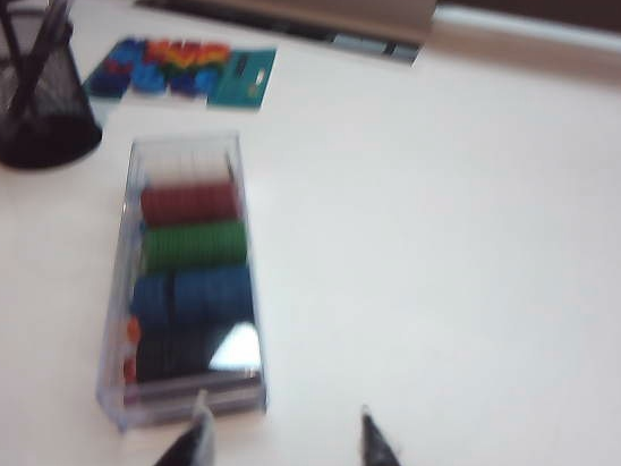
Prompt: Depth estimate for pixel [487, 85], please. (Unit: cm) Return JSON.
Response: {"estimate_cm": 53.2}

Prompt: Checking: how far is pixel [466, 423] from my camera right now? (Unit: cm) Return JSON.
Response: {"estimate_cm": 26.9}

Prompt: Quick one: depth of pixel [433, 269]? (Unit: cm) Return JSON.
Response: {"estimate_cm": 34.6}

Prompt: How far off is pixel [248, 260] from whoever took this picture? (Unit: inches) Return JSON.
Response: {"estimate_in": 12.0}

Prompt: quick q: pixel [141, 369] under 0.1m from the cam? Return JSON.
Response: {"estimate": false}

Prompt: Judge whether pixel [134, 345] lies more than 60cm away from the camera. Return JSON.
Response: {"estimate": false}

